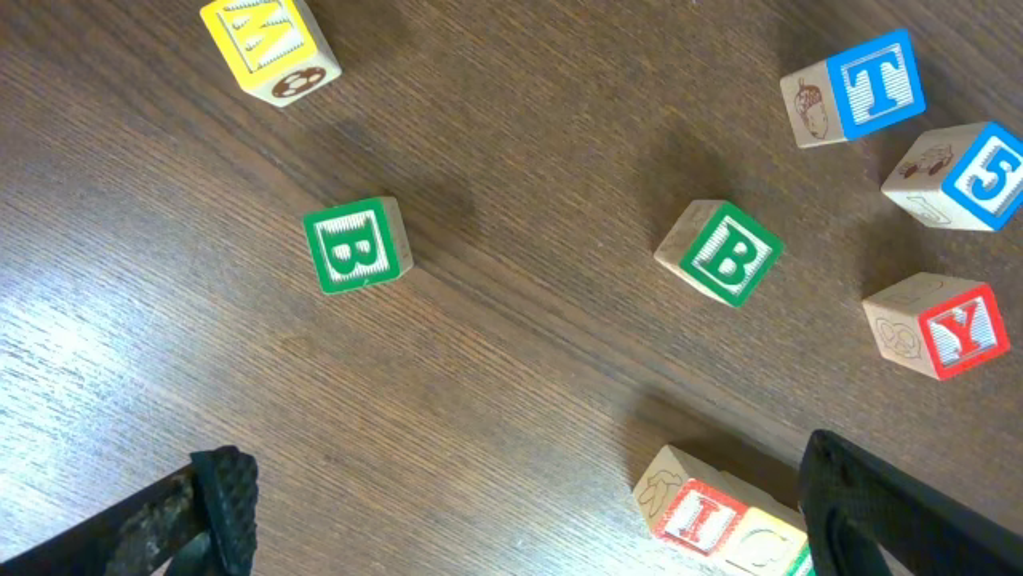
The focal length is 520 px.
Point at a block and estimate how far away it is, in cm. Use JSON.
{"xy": [851, 95], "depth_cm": 18.4}
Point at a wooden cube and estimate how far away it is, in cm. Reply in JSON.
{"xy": [932, 314], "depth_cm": 19.9}
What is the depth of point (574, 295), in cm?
22.5
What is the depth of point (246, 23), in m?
0.175
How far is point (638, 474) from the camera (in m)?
0.239
